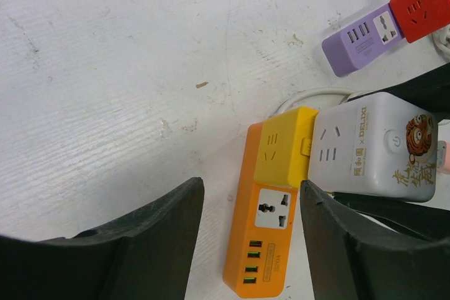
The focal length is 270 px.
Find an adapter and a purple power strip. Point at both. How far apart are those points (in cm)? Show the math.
Adapter: pixel (373, 159), depth ≈ 14.1 cm
Purple power strip: pixel (367, 37), depth ≈ 31.4 cm
Difference across the image ≈ 15.3 cm
Depth difference = 31.4 - 14.1 = 17.3 cm
Total distance = sqrt(difference across the image^2 + depth difference^2) = sqrt(15.3^2 + 17.3^2) = 23.1 cm
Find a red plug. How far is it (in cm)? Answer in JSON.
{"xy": [422, 15], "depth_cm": 31.2}
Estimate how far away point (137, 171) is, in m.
0.223
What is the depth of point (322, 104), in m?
0.317
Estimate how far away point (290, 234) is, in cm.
25.3
